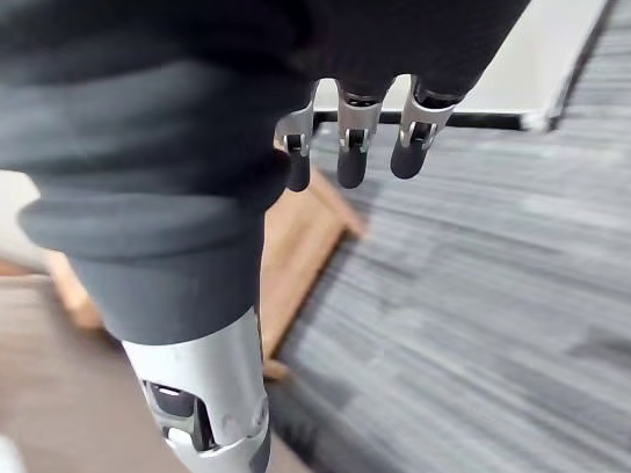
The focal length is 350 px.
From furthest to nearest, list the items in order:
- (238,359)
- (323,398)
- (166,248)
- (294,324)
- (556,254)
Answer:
(294,324) > (323,398) > (556,254) > (238,359) > (166,248)

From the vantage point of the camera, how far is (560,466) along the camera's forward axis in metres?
0.51

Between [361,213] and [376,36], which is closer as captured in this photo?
[376,36]

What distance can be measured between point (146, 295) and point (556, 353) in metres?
0.69

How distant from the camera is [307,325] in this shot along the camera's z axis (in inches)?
34.04

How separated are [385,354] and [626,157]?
0.57 meters

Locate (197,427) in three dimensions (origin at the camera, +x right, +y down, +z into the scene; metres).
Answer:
(-0.032, 0.051, 0.090)

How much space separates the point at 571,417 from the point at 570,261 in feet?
0.85

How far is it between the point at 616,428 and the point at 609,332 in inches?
5.56

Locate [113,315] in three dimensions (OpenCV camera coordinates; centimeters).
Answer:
(-4.3, 1.7, 7.1)

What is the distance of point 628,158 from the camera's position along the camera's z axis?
26.24 inches

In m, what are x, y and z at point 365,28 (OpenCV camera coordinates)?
(0.009, -0.036, 0.063)

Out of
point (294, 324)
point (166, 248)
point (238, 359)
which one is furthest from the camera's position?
point (294, 324)

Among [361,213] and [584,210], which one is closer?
[584,210]

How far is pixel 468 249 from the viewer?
742 mm

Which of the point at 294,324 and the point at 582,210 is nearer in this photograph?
the point at 582,210

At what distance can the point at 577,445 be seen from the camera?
512mm

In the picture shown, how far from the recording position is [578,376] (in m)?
0.55

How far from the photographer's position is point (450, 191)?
82.8 cm

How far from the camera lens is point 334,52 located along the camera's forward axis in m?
0.07

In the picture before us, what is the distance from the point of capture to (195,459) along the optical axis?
9.7cm

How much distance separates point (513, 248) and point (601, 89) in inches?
15.07
